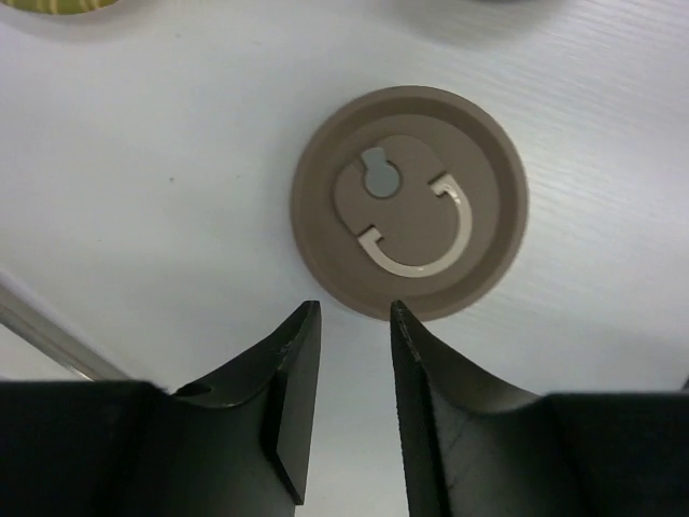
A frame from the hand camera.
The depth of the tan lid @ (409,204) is 0.205 metres.
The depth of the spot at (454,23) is 0.196 metres.
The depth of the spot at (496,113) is 0.204 metres.
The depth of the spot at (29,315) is 0.269 metres.
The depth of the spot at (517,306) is 0.226 metres.
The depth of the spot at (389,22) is 0.200 metres.
